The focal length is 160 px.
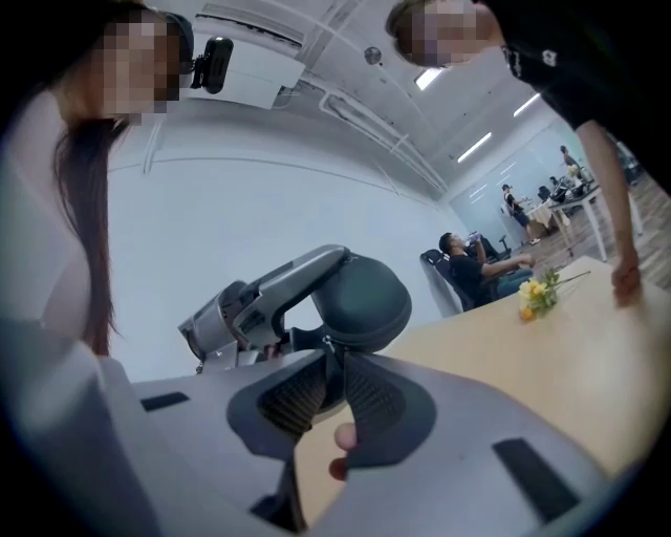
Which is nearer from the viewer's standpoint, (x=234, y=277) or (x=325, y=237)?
(x=234, y=277)

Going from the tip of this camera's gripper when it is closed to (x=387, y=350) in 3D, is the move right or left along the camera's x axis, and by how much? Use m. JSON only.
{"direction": "right", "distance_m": 0.269}

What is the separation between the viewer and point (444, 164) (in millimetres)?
3449

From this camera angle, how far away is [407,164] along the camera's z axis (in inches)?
91.97

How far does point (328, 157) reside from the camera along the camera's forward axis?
4.748 feet

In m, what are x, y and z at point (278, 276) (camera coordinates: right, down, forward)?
(-0.046, 0.004, 0.119)

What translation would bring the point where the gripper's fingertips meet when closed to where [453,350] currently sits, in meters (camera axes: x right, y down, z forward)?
(0.407, 0.219, 0.333)

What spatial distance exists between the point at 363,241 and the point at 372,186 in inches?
39.66

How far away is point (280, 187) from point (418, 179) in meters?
4.012

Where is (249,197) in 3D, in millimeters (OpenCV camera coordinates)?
(-461, -389, 724)

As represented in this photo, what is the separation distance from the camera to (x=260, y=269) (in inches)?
24.10

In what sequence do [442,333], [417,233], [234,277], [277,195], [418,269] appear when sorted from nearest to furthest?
[234,277] → [442,333] → [277,195] → [418,269] → [417,233]

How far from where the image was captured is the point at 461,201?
357.8 centimetres

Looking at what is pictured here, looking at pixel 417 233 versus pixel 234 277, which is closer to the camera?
pixel 234 277

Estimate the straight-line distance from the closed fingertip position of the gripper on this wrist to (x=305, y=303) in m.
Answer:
0.569

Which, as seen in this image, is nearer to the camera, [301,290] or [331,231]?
[301,290]

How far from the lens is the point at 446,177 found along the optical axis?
3.661 m

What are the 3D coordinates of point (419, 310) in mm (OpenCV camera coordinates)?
(612, 289, 1078)

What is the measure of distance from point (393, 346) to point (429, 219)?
95.50 inches

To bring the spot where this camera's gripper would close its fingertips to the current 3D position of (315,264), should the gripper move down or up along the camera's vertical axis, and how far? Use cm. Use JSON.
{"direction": "up", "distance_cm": 5.8}

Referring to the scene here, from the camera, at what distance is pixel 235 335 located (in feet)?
0.349

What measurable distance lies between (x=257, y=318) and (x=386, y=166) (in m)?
3.068

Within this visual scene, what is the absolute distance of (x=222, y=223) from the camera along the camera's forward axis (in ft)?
1.942

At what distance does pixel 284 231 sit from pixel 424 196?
11.392 feet

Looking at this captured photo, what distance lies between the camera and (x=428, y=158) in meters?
3.350

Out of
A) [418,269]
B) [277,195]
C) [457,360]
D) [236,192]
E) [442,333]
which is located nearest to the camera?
[457,360]

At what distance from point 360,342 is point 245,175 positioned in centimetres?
105.9
